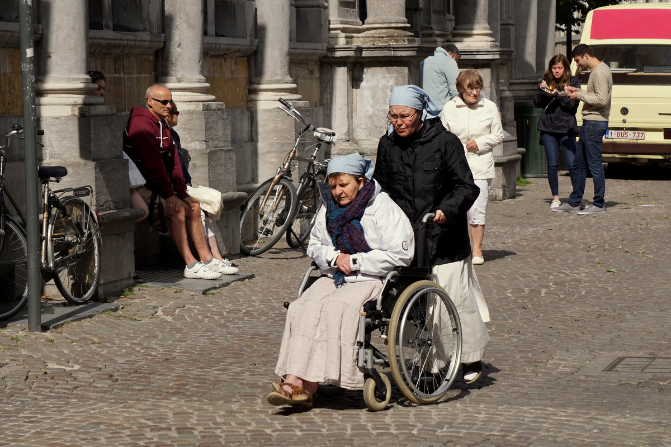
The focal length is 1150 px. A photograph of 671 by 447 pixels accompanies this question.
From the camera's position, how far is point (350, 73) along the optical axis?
1491 centimetres

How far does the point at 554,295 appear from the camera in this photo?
9.21 meters

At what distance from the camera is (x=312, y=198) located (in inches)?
459

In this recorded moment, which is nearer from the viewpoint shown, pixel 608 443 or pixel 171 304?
pixel 608 443

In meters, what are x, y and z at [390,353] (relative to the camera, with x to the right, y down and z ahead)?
(0.27, 0.63, 5.59)

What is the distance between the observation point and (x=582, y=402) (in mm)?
5969

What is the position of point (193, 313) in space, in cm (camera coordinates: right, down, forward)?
(-104, 66, 841)

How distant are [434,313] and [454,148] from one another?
0.93 meters

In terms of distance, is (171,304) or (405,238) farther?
(171,304)

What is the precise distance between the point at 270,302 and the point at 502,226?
17.4 ft

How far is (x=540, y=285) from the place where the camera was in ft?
31.7

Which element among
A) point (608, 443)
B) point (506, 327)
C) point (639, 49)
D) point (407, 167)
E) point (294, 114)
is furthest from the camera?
point (639, 49)

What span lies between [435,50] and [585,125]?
2266mm

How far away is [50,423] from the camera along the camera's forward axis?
5.46 m

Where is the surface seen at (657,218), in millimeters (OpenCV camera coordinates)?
(3917, -65, 13969)

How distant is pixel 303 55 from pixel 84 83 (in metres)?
5.66

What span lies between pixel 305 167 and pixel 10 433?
26.2ft

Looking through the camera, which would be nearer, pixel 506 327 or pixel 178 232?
pixel 506 327

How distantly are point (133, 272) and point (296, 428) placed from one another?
4057 mm

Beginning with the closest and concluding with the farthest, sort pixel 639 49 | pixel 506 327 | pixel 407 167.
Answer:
pixel 407 167, pixel 506 327, pixel 639 49

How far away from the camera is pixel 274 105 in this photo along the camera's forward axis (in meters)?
12.4

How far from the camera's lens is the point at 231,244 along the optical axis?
11.0 meters

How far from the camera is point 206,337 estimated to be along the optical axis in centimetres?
761
